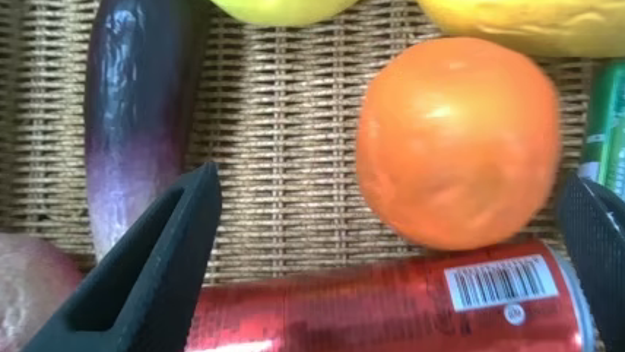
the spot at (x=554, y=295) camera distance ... 5.9 inches
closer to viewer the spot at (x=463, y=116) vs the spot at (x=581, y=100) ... the spot at (x=463, y=116)
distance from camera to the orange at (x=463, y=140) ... 6.0 inches
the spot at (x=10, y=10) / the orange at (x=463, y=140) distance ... 9.3 inches
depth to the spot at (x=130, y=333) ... 3.1 inches
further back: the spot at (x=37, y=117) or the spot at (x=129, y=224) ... the spot at (x=37, y=117)
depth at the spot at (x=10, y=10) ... 10.1 inches
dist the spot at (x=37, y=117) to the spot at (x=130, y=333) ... 8.1 inches
